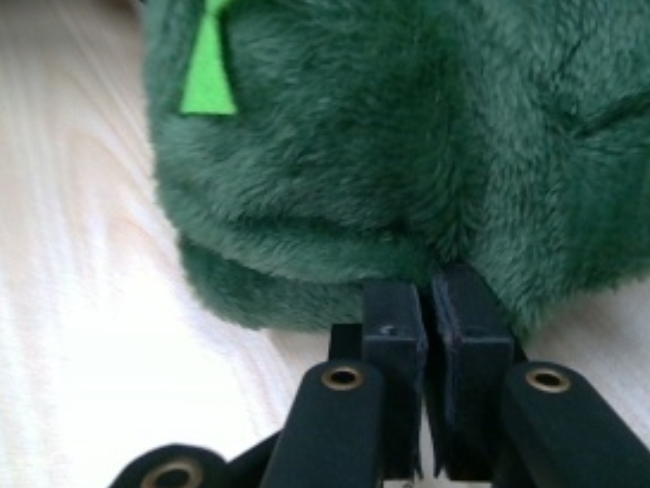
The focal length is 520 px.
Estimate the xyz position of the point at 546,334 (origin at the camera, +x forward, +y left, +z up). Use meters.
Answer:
(0.112, -0.050, -0.020)

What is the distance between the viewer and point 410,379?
7.3 centimetres

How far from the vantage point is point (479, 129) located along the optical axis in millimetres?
80

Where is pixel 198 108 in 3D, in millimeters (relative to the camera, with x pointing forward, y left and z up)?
(81, 19, 21)

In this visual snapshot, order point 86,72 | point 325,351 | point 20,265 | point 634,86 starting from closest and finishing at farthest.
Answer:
point 634,86 → point 325,351 → point 20,265 → point 86,72

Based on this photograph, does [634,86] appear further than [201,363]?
No

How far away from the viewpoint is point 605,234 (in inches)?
3.11

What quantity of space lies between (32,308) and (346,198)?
11.3 centimetres

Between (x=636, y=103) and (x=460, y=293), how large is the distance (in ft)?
0.126

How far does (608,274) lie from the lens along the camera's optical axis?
83 millimetres

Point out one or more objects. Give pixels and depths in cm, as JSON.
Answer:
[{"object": "bright green felt spike", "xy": [210, 53], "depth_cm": 9.0}, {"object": "plush fabric", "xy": [479, 115], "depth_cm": 7.9}]

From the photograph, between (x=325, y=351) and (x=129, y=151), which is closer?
(x=325, y=351)

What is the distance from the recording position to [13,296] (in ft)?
0.511

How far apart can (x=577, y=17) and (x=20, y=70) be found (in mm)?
206

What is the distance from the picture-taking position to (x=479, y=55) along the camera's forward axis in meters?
0.077

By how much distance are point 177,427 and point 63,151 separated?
10.6cm

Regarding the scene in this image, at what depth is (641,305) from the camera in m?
0.115

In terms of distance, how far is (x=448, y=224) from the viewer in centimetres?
8.6
